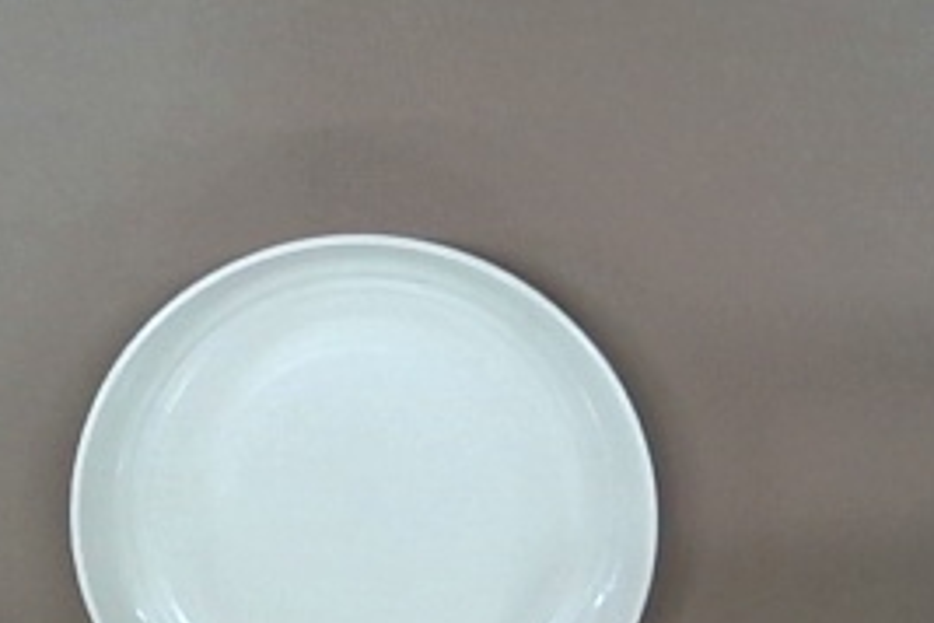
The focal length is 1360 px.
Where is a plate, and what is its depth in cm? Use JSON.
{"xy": [369, 498], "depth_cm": 48.0}
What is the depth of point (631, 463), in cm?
46.1
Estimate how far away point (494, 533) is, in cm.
48.1
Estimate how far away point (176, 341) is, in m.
0.457
